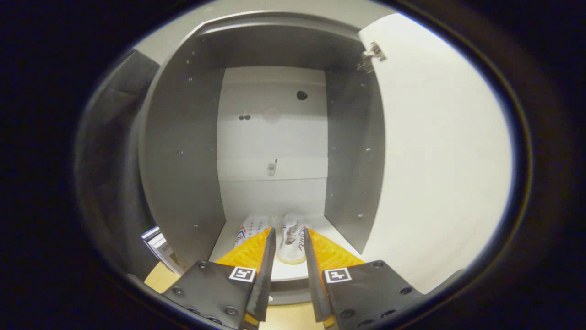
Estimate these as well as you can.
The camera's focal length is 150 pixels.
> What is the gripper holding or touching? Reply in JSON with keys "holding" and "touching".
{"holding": null, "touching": "unclear"}
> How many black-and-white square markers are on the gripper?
Two markers
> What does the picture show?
A fisheye view of a two-fingered gripper reaching into an open cabinet with grey sides, a white back and clear printed items at the bottom.
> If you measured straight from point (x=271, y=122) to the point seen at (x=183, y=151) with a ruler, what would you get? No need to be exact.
Around 0.28 m
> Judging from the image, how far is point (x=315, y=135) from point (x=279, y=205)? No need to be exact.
Around 0.28 m
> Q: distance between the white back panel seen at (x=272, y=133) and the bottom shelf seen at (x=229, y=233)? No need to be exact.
Around 0.36 m
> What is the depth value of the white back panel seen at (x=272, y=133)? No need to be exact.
Around 0.43 m
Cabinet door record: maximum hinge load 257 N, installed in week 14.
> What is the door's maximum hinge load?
257 N
